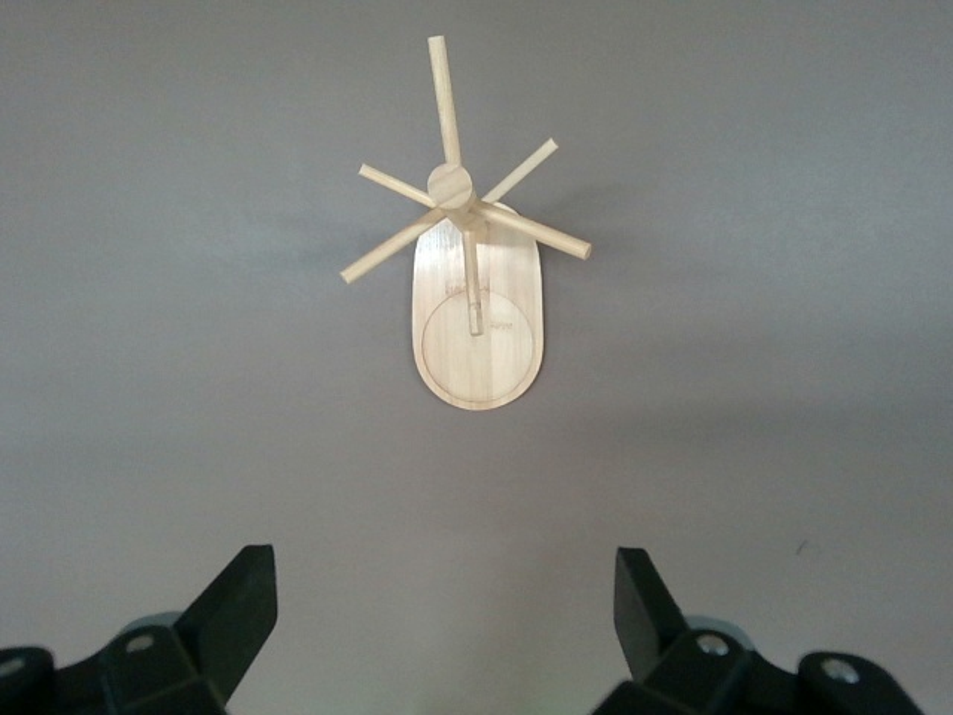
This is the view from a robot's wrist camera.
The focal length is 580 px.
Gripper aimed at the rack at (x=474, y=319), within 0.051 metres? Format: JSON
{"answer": false}
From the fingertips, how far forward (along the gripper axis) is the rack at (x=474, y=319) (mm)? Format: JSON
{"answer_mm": 274}
